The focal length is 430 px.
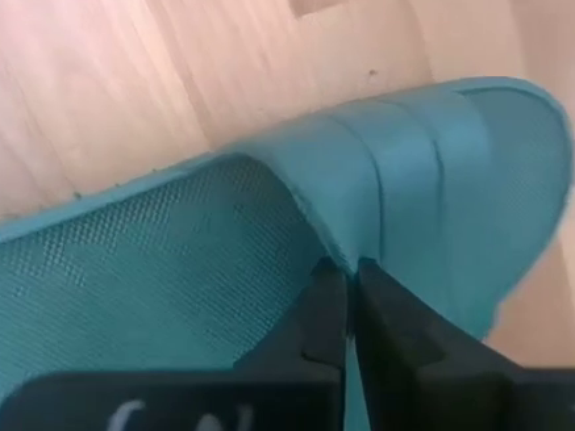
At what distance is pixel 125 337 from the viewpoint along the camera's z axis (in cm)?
14.0

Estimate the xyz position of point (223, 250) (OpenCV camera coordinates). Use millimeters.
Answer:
(-21, 11, 143)

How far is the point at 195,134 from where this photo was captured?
0.500 ft

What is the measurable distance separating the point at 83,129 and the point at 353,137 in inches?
3.46

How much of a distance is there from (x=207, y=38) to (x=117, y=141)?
46 mm

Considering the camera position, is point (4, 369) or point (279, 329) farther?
point (4, 369)

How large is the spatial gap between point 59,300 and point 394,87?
13.8 centimetres

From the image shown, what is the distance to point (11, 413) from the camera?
39 millimetres

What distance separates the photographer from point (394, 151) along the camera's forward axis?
0.13 m

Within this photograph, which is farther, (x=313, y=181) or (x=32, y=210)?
(x=32, y=210)

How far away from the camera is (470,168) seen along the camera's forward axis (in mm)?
145

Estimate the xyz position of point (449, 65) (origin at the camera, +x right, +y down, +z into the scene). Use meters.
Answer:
(0.066, -0.061, 0.170)

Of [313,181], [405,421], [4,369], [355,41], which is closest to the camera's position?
[405,421]

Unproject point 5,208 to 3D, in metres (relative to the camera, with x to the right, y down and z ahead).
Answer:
(-0.090, -0.002, 0.143)

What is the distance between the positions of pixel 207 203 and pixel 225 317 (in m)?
0.04

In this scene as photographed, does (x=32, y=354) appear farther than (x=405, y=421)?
Yes

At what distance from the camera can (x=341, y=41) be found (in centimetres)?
15.8

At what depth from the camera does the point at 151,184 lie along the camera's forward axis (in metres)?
0.14

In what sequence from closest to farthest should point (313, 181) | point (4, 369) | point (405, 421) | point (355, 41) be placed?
point (405, 421) < point (313, 181) < point (4, 369) < point (355, 41)

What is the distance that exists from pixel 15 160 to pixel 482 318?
0.578 ft

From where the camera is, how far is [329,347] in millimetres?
62

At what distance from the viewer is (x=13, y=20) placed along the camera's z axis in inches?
5.30
